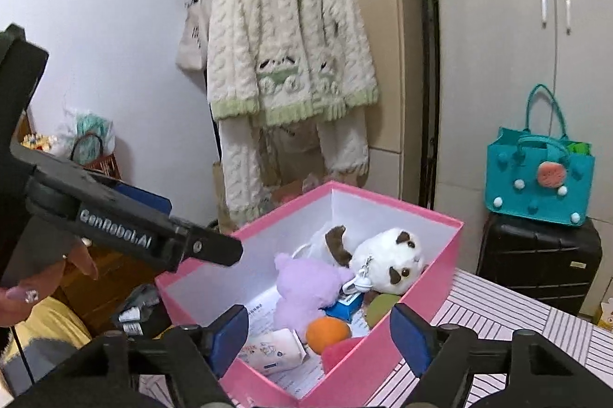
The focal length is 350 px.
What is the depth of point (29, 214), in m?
0.130
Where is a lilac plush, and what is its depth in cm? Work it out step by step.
Position in the image: (303, 286)
Endpoints: (293, 330), (316, 259)
Size in pixels = sqrt((316 - 293)^2 + (330 - 259)^2) = 75 px
Physical size: about 9.1 cm
Distance = focal length * physical size / size in pixels = 350 * 9.1 / 75 = 42.5 cm
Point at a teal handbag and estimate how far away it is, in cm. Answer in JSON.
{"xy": [541, 179], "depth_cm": 72.5}
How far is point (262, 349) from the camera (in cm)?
35.1
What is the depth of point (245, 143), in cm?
97.5
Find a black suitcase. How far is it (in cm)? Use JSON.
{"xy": [541, 258], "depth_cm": 78.2}
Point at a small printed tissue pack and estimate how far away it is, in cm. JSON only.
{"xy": [273, 352], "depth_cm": 34.7}
